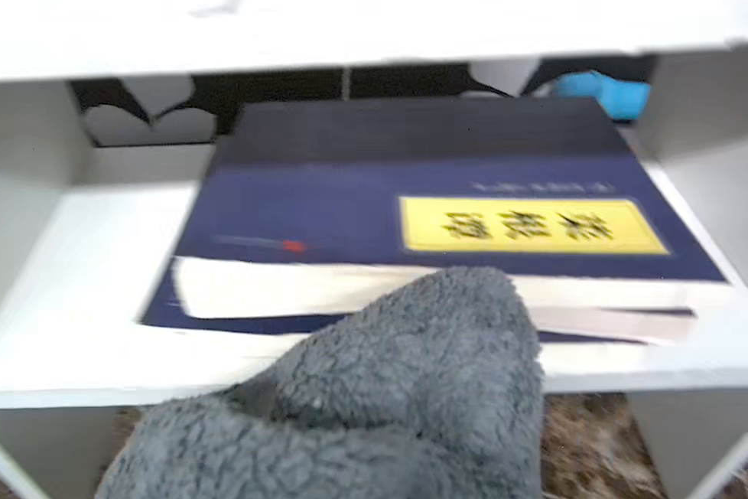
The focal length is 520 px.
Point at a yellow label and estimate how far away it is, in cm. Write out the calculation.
Location: (512, 226)
Edges: (402, 224), (650, 227)
Size in the image = sqrt((650 - 402)^2 + (227 - 224)^2) = 248 px
Physical size ≈ 9.3 cm
Depth = focal length * physical size / size in the image = 520 * 9.3 / 248 = 19.5 cm
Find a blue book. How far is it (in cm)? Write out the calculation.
Location: (349, 194)
Edges: (192, 209), (668, 204)
Size in the image = sqrt((668 - 192)^2 + (209 - 204)^2) = 476 px
Physical size ≈ 18.7 cm
Depth = focal length * physical size / size in the image = 520 * 18.7 / 476 = 20.4 cm
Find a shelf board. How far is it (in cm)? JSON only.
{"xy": [68, 350], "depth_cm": 20.0}
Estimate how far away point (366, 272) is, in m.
0.179
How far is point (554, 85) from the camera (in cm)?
51.5
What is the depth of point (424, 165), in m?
0.223
